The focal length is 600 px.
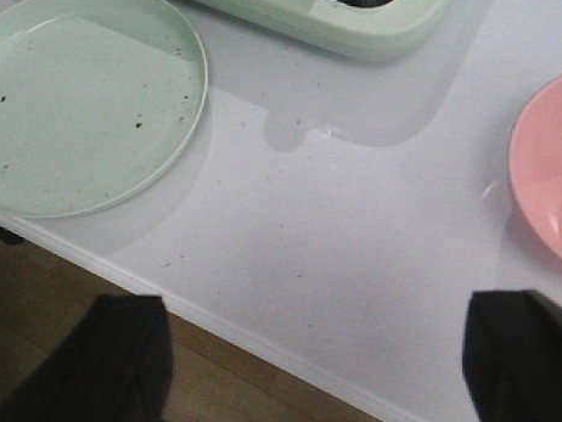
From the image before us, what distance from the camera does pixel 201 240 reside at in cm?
37.2

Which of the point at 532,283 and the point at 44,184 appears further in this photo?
the point at 44,184

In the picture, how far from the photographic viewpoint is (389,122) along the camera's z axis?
39.2cm

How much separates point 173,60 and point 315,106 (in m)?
0.107

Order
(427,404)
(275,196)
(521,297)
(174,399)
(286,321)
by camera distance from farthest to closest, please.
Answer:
(174,399) > (275,196) > (286,321) > (427,404) > (521,297)

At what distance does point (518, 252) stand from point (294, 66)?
0.631ft

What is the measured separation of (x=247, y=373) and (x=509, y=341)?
1.048 m

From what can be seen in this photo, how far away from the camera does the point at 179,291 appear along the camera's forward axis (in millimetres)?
361

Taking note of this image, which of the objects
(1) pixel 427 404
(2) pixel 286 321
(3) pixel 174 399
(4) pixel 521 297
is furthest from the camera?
(3) pixel 174 399

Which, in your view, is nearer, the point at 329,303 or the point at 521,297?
the point at 521,297

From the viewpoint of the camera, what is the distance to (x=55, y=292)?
1.216 meters

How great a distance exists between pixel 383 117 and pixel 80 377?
332mm

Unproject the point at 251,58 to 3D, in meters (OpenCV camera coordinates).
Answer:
(-0.021, -0.108, 0.421)

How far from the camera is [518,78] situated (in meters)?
0.394

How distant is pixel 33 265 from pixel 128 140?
94.7 centimetres

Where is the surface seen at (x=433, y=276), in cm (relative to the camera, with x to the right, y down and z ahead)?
(8.9, 3.8, 34.9)

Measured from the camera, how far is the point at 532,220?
0.963 feet

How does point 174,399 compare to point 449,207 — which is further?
point 174,399

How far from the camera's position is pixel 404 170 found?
37.7cm

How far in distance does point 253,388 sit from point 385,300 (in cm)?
79.5

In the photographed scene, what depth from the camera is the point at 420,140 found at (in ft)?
1.261

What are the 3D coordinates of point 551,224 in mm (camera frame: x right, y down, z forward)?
(156, 8, 341)

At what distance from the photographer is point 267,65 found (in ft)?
1.371
